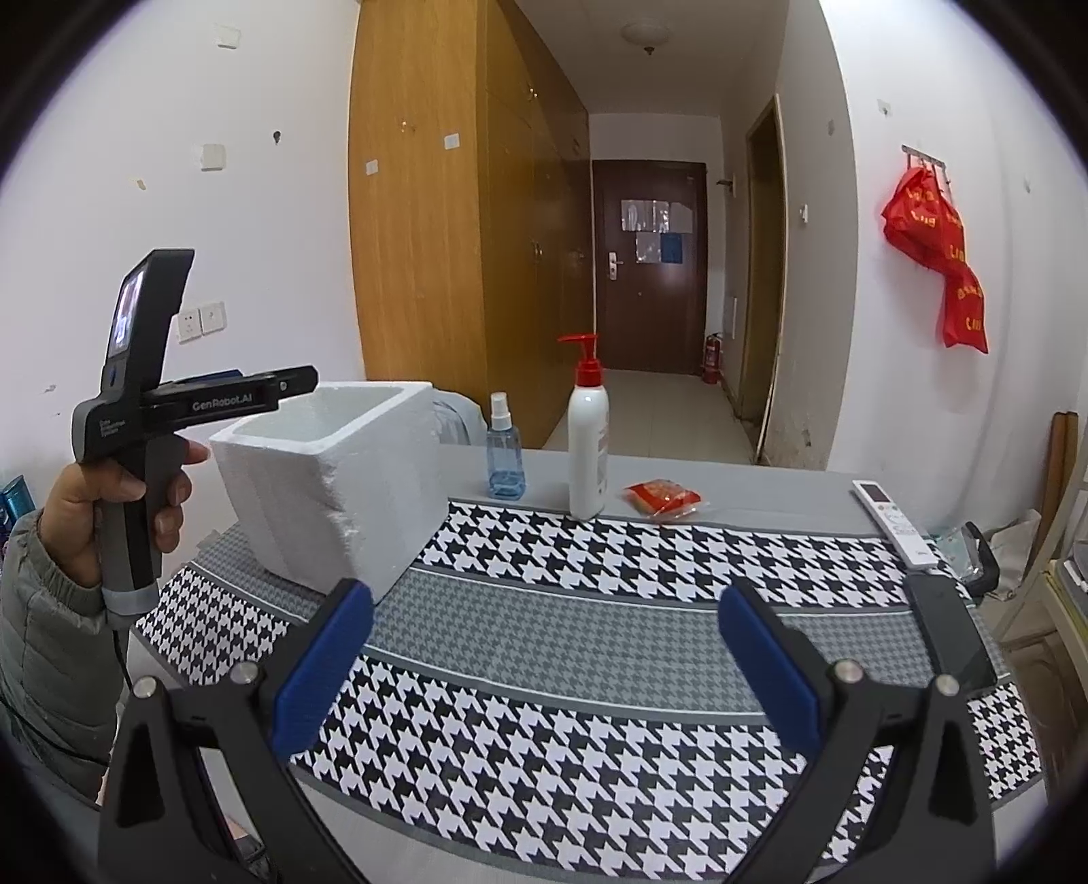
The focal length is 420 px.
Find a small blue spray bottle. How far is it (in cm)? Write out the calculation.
Pixel: (505, 457)
Edges: (499, 391), (508, 500)
Span in the image = √((508 − 499)² + (500 − 391)²) = 109 px
Actual span ≈ 13.4 cm
Distance = focal length × actual span ÷ span in the image = 420 × 13.4 ÷ 109 = 51.6 cm
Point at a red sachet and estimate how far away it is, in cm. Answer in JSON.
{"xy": [664, 498], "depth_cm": 45.6}
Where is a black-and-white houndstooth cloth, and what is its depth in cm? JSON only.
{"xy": [613, 653], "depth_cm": 29.9}
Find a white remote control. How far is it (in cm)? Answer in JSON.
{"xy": [893, 521], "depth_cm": 37.8}
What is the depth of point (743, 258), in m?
2.48
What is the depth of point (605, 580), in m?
0.38
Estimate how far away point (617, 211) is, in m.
3.22
